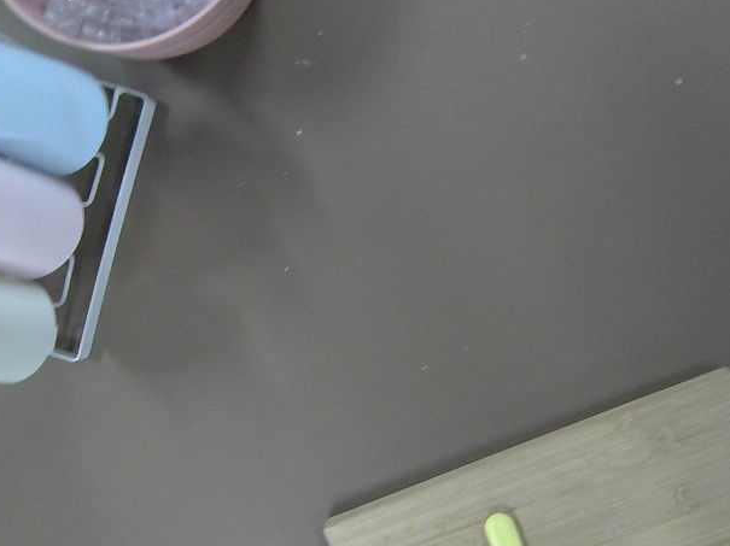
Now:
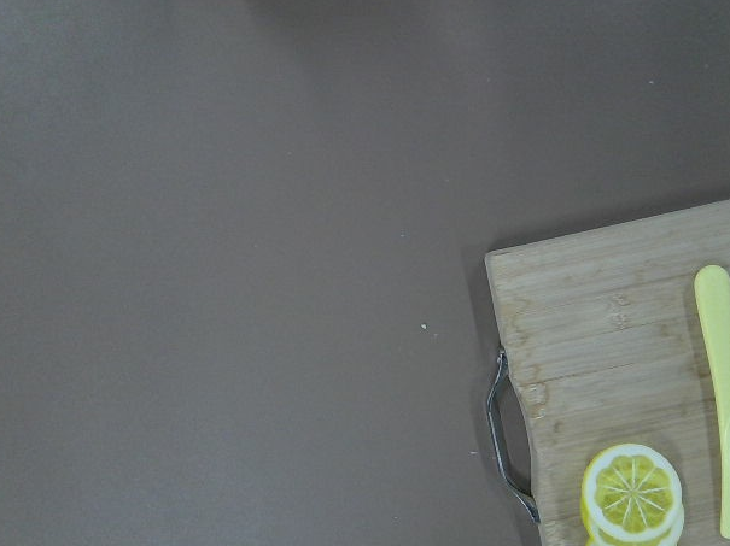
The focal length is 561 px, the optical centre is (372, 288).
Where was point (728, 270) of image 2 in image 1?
[512, 513]
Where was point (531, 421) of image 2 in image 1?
out of view
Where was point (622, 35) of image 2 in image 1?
[395, 336]
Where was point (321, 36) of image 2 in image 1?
[176, 378]
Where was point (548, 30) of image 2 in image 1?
[338, 343]
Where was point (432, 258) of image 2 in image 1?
[289, 528]
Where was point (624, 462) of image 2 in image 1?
out of view
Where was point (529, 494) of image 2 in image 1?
out of view
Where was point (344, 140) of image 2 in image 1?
[207, 450]
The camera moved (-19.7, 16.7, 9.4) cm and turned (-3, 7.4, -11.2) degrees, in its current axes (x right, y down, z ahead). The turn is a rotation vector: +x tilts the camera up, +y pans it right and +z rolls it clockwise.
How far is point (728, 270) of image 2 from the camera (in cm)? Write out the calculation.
Match in image 1: (512, 513)
Lens distortion: small
Without the rotation = (512, 513) rotated by (3, -7.4, 11.2) degrees = (394, 491)
Shift in x = 394 - 728 = -334 px
Pixels from centre = 394 - 372 = 22 px
Depth = (focal length · move right - pixels from centre · move ahead) / shift = (561 · (-19.7) - 22 · 9.4) / (-334) = (-11051.7 - 206.8) / (-334) = -11258.5 / (-334) = 33.7 cm
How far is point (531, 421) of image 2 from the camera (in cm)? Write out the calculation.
Match in image 1: out of view, so can't triangulate
Depth by eye ≈ 34.5 cm
